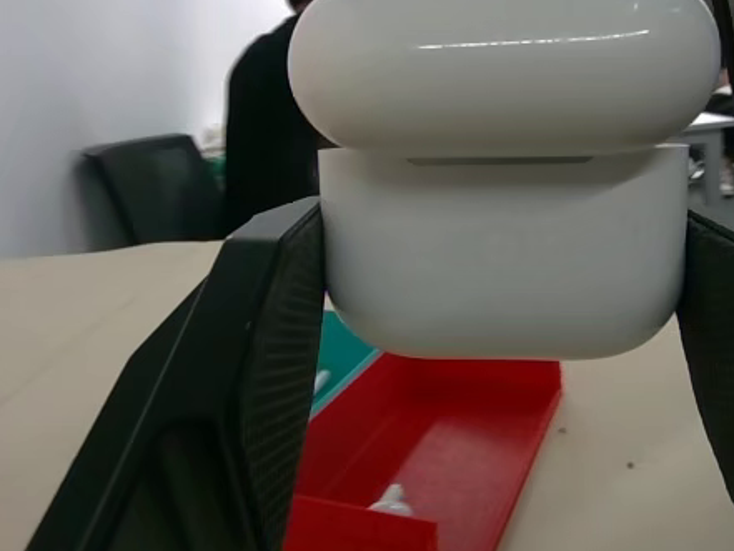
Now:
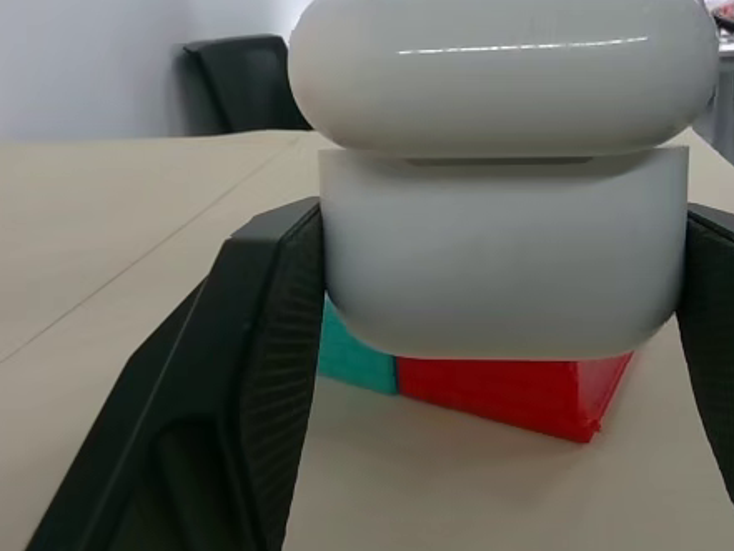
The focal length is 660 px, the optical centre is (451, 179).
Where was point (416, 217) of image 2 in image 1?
moved
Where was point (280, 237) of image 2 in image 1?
on the gripper
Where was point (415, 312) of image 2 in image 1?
moved
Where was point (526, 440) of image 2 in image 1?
out of view
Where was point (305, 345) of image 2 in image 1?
on the gripper
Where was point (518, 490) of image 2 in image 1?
out of view
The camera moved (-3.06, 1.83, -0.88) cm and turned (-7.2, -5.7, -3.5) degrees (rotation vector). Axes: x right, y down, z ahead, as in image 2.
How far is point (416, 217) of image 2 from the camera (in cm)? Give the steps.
Match in image 1: it moved, so can't triangulate
Depth ≈ 8.6 cm
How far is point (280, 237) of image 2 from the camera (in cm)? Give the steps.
Match in image 1: it moves with the camera, so can't triangulate
Depth ≈ 7.9 cm
